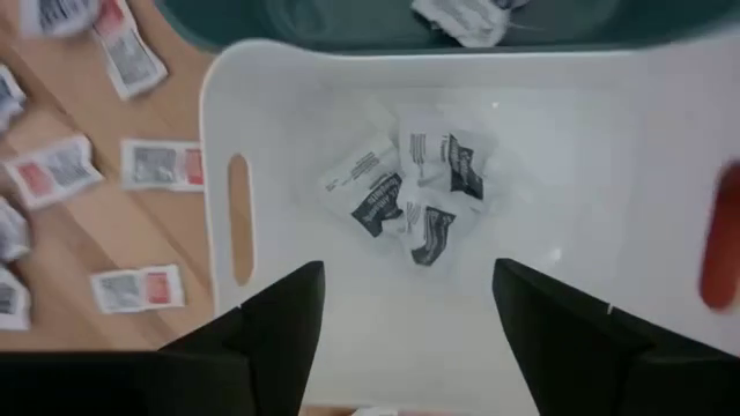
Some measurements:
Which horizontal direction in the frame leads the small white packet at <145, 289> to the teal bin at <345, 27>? right
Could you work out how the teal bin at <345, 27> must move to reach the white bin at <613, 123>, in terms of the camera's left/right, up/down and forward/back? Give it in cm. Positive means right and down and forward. (13.5, 5.1, -0.8)
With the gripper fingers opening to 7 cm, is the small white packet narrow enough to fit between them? Yep.
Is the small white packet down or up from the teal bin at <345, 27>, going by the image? down
